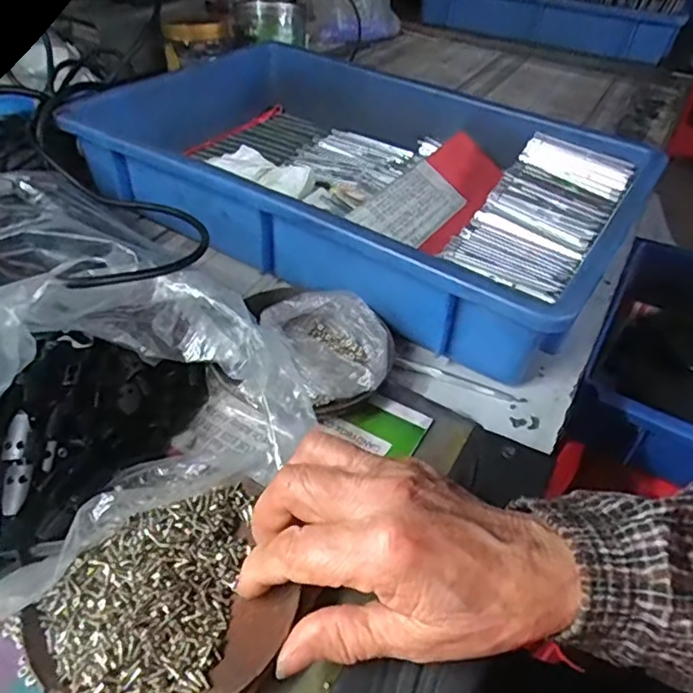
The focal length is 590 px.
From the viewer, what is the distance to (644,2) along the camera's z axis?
3.282 feet

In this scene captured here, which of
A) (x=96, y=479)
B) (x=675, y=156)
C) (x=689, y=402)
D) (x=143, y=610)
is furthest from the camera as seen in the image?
(x=675, y=156)

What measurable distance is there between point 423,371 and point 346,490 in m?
0.167

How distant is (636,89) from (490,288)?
78.7 cm

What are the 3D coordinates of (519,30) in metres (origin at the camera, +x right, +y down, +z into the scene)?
(0.294, -0.537, 1.008)

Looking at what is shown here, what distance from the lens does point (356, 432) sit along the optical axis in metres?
0.350

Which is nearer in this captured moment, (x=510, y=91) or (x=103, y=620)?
(x=103, y=620)

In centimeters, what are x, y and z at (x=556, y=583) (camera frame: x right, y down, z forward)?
(8.1, 9.2, 22.9)

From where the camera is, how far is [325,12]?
36.11 inches

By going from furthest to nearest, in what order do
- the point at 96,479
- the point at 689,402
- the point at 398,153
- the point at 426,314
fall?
1. the point at 398,153
2. the point at 689,402
3. the point at 426,314
4. the point at 96,479

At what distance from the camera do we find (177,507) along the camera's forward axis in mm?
280

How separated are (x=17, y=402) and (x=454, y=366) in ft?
0.852

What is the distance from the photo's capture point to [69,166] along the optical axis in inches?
20.31

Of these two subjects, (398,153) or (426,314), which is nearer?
(426,314)

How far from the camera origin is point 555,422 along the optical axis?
14.65 inches

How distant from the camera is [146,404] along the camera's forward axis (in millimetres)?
332

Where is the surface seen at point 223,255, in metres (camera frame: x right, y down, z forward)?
(-0.099, -0.073, 0.475)

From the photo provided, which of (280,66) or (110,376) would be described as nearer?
(110,376)

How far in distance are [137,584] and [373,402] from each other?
171 mm

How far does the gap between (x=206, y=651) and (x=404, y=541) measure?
0.100 meters

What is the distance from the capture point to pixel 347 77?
0.638m

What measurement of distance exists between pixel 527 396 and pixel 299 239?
0.186 m

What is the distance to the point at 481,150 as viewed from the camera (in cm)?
59.2
